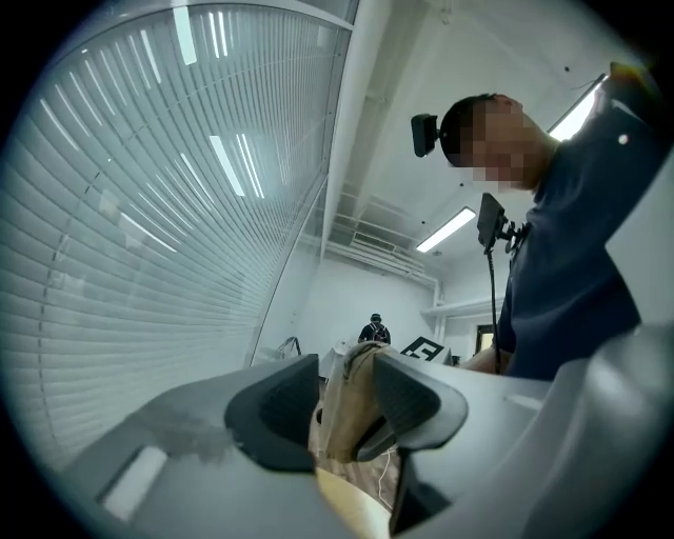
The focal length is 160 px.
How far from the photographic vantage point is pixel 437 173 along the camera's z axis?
1962 millimetres

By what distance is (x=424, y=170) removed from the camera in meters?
1.999

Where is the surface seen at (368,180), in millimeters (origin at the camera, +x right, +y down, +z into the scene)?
(469, -1550, 2483)

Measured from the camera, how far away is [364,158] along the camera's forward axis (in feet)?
7.294

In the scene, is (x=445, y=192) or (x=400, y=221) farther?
(x=400, y=221)

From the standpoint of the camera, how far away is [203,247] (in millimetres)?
321

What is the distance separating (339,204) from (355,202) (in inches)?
14.58

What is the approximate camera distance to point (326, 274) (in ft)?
11.705

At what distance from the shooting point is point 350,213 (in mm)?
3378

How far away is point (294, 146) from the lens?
584 mm

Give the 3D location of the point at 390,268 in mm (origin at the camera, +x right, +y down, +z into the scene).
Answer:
(1164, -48, 3637)

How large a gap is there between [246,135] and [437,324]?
4.388 m

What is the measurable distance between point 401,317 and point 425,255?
165.1 centimetres

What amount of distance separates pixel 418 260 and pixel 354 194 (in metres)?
2.280

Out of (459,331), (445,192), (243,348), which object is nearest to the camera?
(243,348)

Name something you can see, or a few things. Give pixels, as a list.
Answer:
- case (343, 391)
- distant person (376, 328)

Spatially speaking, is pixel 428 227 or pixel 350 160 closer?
pixel 350 160

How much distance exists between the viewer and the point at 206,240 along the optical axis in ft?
1.069
